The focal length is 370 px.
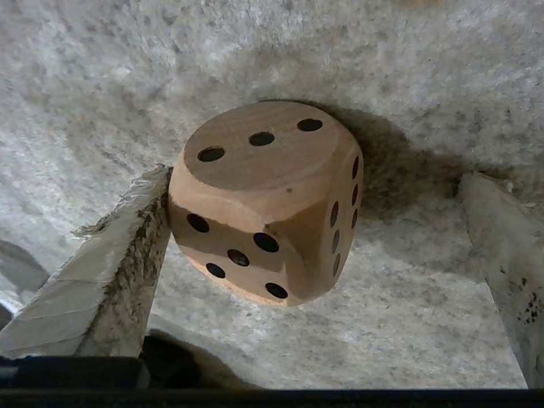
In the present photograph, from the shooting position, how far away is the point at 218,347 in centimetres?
32.5

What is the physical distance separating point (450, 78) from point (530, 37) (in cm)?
2.0

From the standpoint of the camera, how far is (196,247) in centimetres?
11.2

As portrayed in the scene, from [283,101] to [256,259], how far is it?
5.5cm

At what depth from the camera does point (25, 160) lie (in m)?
0.231

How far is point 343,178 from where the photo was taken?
0.343 feet

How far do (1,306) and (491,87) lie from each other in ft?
2.392

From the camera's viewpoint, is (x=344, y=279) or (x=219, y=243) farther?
(x=344, y=279)

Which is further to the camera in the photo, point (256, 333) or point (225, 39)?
point (256, 333)

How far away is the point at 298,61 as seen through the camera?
0.374 ft

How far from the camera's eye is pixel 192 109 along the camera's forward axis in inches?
5.72

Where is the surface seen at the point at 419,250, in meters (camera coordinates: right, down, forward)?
(0.060, 0.019, 0.147)

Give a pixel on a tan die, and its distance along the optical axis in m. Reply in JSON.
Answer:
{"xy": [266, 198], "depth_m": 0.091}

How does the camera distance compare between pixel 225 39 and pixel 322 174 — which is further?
pixel 225 39

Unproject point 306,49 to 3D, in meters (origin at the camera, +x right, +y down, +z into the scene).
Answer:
(0.010, -0.047, 0.111)

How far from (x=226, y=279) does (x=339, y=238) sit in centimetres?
3.9

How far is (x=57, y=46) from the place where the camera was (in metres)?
0.152

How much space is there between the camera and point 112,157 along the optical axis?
7.49 inches
